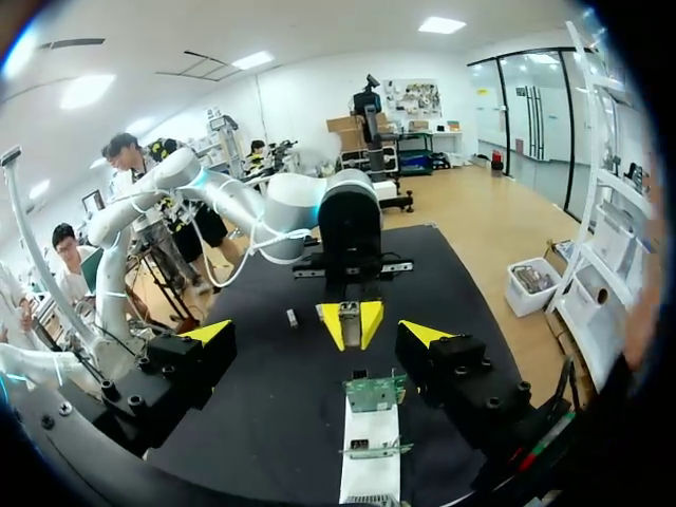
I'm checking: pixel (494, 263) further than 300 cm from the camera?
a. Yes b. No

b

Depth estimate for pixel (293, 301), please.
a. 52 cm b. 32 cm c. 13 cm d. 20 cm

a

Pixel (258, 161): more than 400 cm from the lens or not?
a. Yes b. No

b

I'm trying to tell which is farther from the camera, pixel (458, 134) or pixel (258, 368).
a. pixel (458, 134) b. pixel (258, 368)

a

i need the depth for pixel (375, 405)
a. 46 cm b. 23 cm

b

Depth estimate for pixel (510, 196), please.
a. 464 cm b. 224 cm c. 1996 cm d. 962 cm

b

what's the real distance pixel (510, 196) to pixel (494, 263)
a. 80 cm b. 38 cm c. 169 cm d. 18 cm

c

